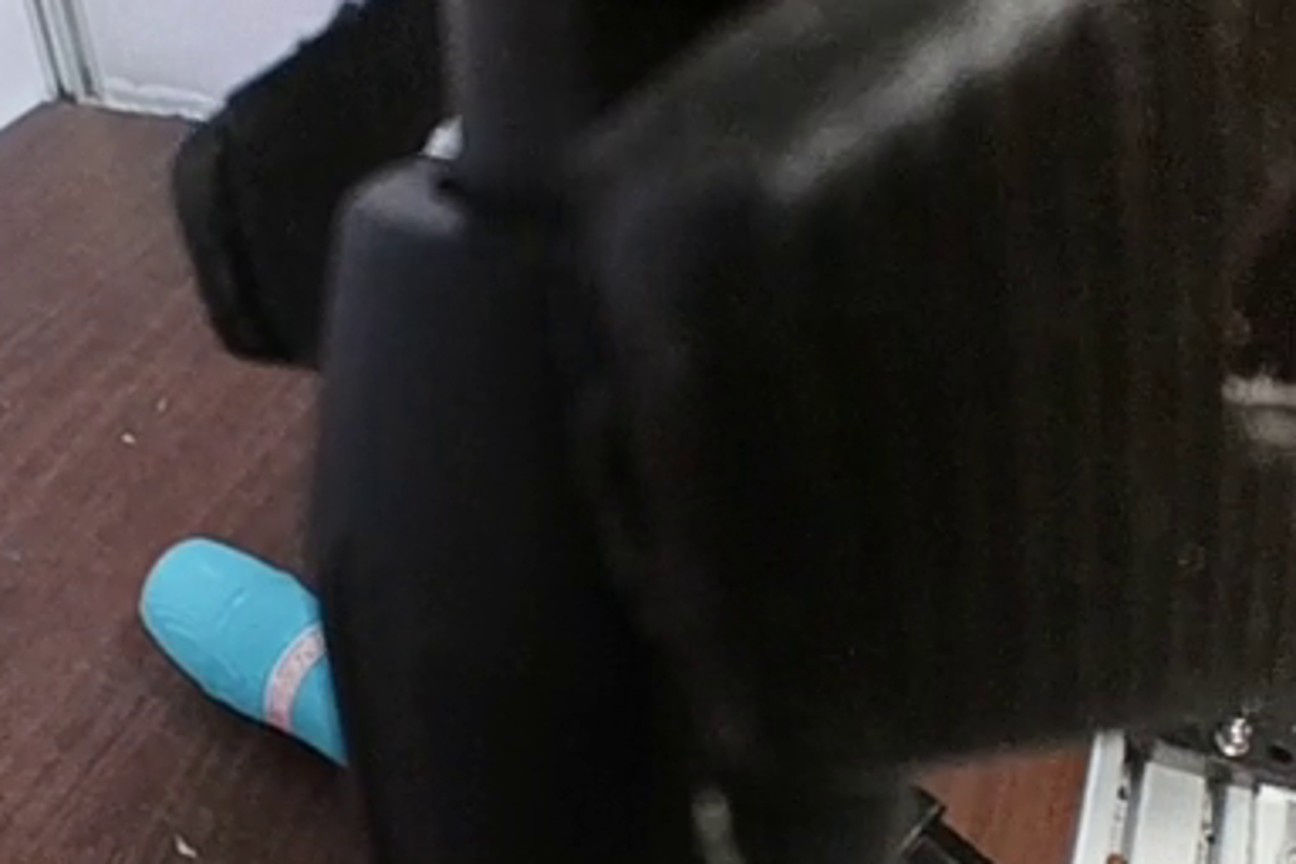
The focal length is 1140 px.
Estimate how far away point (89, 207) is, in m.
0.579
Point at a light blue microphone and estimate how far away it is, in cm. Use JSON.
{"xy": [227, 612], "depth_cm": 32.8}
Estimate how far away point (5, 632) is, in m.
0.372
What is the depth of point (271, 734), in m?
0.346
